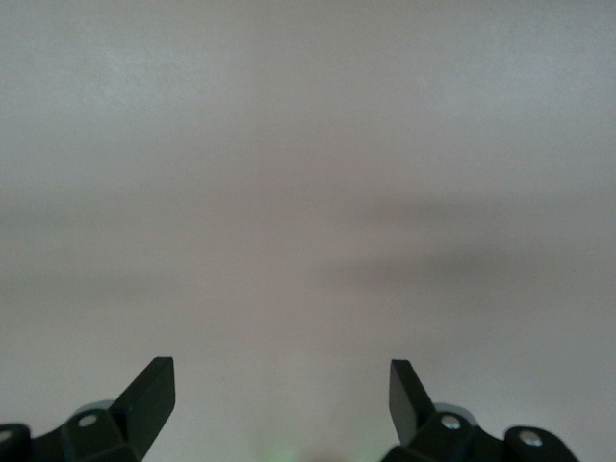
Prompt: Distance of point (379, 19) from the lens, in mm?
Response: 438 millimetres

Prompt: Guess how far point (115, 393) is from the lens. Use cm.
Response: 56.3 centimetres

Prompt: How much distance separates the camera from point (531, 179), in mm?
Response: 500 millimetres

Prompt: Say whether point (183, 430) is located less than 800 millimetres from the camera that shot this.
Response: yes

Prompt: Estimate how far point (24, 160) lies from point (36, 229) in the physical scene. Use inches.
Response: 3.6 inches

